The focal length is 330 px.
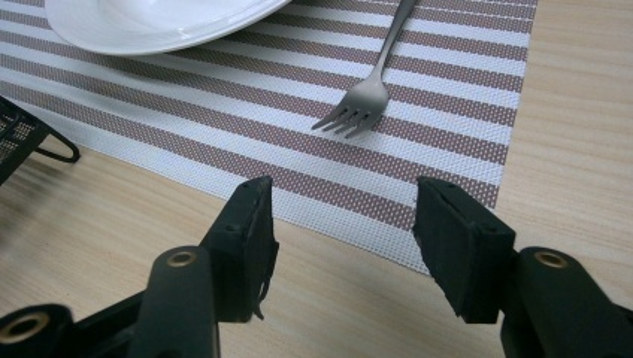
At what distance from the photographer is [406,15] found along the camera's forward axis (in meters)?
0.20

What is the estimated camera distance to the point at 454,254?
0.253 feet

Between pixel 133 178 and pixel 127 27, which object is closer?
pixel 133 178

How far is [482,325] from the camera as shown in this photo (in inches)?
4.66

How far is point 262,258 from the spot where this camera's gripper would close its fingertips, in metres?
0.04

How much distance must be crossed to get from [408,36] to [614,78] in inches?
4.16

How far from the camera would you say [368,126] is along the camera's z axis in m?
0.17

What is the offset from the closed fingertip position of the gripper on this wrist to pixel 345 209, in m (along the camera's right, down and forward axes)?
(0.005, 0.008, 0.037)

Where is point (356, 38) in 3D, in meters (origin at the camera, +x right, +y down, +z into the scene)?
(0.025, -0.088, 0.203)

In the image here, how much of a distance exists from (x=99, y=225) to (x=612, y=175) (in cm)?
24.3

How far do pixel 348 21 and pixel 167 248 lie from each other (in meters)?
0.17

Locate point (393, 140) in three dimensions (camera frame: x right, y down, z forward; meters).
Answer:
(0.039, -0.019, 0.163)

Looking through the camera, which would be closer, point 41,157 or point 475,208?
point 475,208

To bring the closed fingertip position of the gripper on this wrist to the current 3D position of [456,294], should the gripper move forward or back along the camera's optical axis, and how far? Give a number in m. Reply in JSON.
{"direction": "back", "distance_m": 0.035}

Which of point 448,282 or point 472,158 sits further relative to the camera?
point 472,158

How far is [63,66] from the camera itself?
0.783 ft

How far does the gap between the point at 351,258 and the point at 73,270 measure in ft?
0.44

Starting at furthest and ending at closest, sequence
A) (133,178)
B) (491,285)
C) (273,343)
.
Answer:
1. (133,178)
2. (273,343)
3. (491,285)

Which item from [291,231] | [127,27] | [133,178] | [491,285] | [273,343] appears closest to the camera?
[491,285]

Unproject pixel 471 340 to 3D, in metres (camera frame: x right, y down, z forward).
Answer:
(0.057, 0.059, 0.118)

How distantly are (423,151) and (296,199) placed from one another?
6.6 cm

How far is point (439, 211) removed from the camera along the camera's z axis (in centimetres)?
8.4

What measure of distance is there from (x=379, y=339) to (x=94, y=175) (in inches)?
6.85

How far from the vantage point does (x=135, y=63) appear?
0.744ft

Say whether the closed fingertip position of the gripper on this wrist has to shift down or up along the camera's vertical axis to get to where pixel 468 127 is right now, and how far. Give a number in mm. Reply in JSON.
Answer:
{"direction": "up", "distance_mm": 32}

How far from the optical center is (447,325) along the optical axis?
12.1cm

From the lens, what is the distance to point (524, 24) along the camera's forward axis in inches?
7.34
